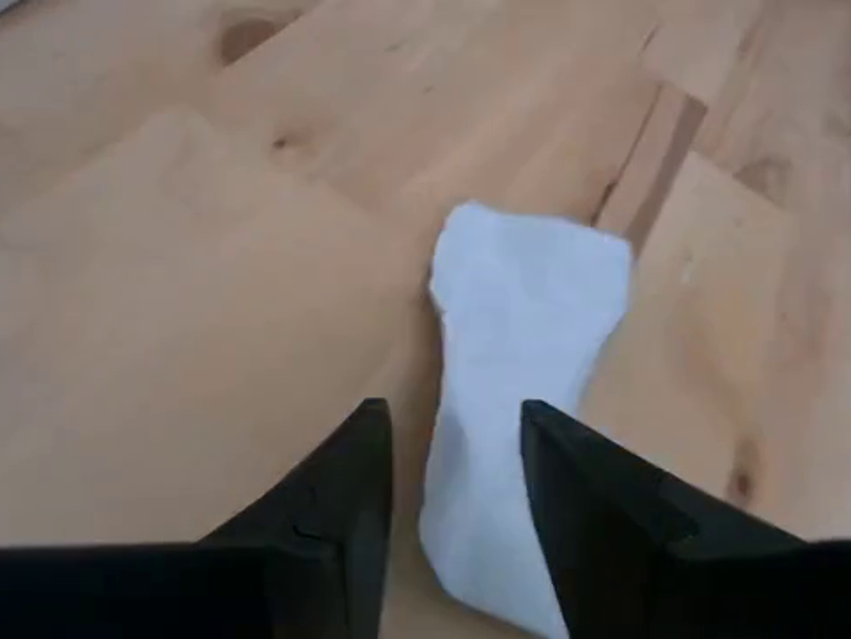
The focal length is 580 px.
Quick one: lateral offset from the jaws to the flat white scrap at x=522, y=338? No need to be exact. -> right by 17 millimetres
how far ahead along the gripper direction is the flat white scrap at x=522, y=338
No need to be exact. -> 36 millimetres
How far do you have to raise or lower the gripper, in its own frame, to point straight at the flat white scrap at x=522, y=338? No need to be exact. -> up by 4 millimetres
